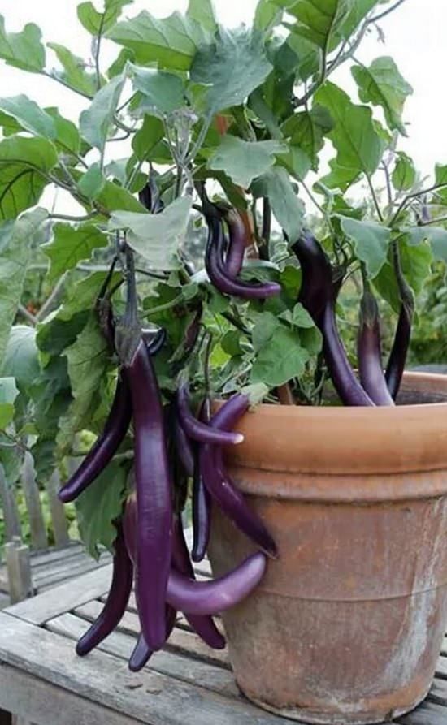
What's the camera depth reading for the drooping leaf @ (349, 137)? approximately 41.7 inches
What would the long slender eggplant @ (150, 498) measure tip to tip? approximately 9.5 inches
